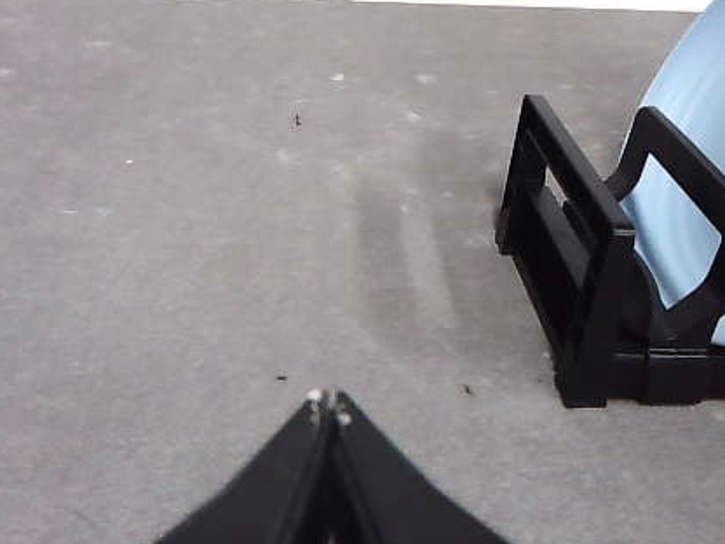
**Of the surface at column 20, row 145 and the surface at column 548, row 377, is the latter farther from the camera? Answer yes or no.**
No

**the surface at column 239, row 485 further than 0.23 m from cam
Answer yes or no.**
No

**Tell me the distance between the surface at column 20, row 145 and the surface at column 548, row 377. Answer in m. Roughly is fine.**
0.32 m

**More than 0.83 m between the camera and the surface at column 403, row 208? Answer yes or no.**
No

